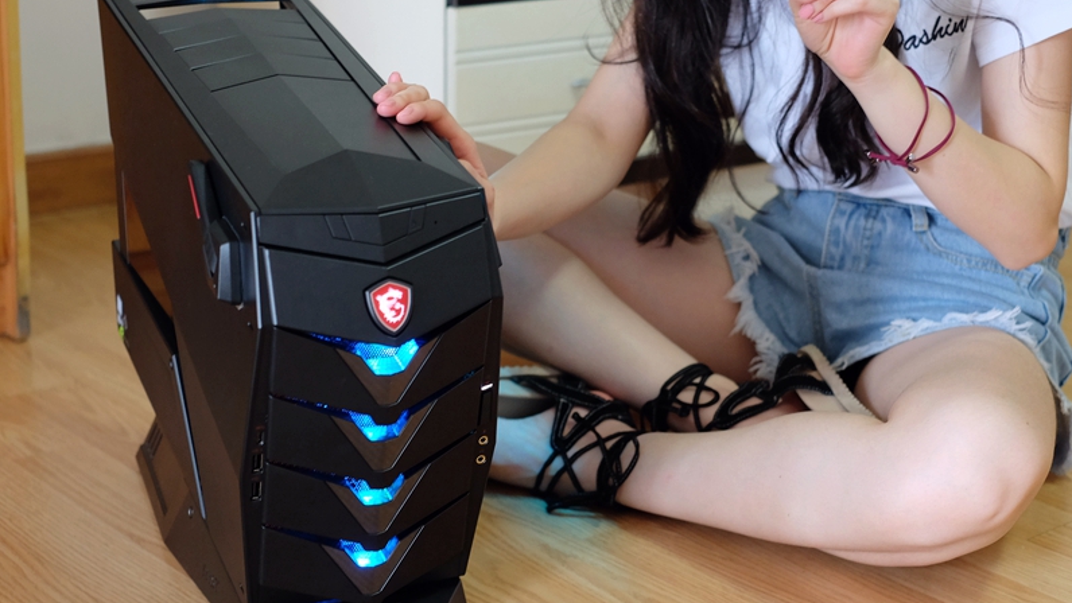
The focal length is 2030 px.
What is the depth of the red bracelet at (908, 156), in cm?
145.5
